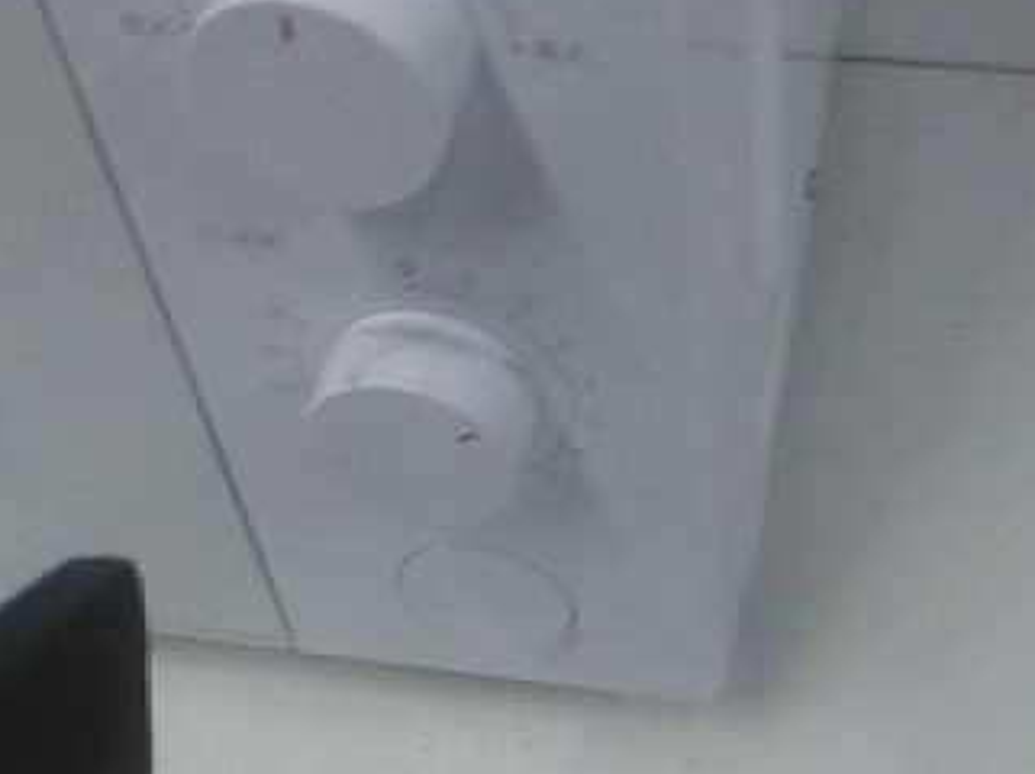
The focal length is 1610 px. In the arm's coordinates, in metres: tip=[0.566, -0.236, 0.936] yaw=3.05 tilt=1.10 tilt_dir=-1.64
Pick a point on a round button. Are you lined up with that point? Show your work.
Round button: pixel (333, 53)
Spot straight below the gripper: below the picture
Error right in the picture ≈ -0.041 m
Error up in the picture ≈ 0.102 m
Picture right, in the arm's axes = (cos(yaw), sin(yaw)) = (cos(3.05), sin(3.05)) = (-0.996, 0.091)
Picture up, in the arm's axes = (-sin(yaw), cos(yaw)) = (-0.091, -0.996)
Move = error right · picture right + error up · picture up = -0.041 · (-0.996, 0.091) + 0.102 · (-0.091, -0.996) = (0.032, -0.105) m
Target = tip + move = (0.566, -0.236) + (0.032, -0.105) = (0.598, -0.341) m
Length of the move = √(0.032² + (-0.105)²) = 0.110 m
Lined up (within 0.02 m)? 0.110 ≥ 0.02, so no
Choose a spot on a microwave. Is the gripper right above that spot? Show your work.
Microwave: pixel (233, 4)
Spot straight below the gripper: below the picture
Error right in the picture ≈ -0.054 m
Error up in the picture ≈ 0.105 m
Picture right, in the arm's axes = (cos(yaw), sin(yaw)) = (cos(3.05), sin(3.05)) = (-0.996, 0.091)
Picture up, in the arm's axes = (-sin(yaw), cos(yaw)) = (-0.091, -0.996)
Move = error right · picture right + error up · picture up = -0.054 · (-0.996, 0.091) + 0.105 · (-0.091, -0.996) = (0.044, -0.109) m
Target = tip + move = (0.566, -0.236) + (0.044, -0.109) = (0.610, -0.345) m
Length of the move = √(0.044² + (-0.109)²) = 0.118 m
Lined up (within 0.02 m)? 0.118 ≥ 0.02, so no
